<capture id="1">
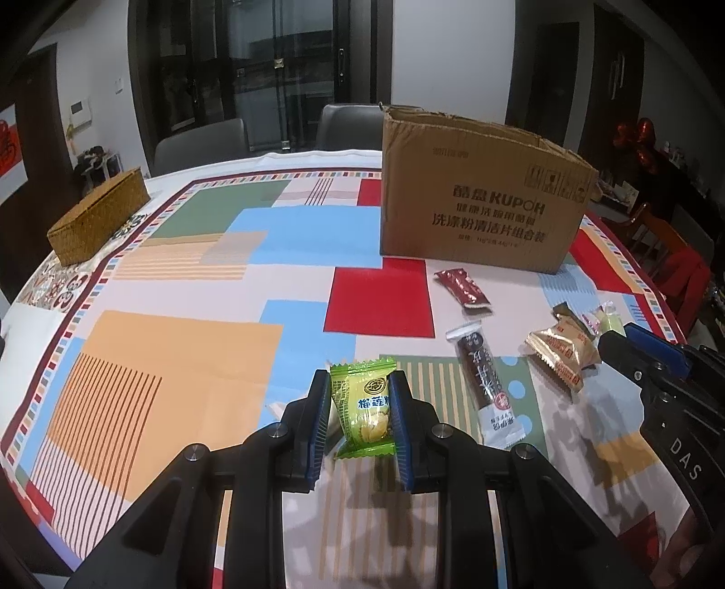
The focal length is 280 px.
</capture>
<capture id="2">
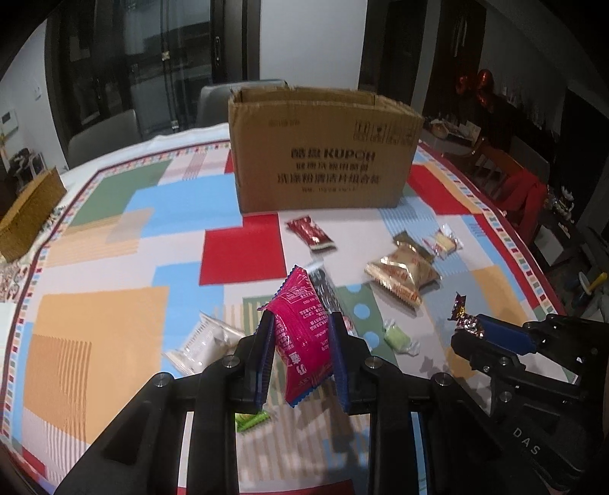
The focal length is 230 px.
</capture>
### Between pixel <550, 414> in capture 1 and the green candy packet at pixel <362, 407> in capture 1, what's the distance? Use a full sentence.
In the real scene, pixel <550, 414> in capture 1 and the green candy packet at pixel <362, 407> in capture 1 are separated by 17.2 centimeters, point to point.

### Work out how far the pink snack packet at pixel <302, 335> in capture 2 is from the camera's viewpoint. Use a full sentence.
Looking through the camera, the pink snack packet at pixel <302, 335> in capture 2 is about 11.1 centimeters away.

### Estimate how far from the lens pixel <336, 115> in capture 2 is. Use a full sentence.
From where the picture was taken, pixel <336, 115> in capture 2 is about 21.3 centimeters away.

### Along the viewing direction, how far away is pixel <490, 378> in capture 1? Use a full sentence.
Along the camera's viewing axis, pixel <490, 378> in capture 1 is 18.4 centimeters out.

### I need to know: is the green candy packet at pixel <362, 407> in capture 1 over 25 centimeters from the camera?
nope

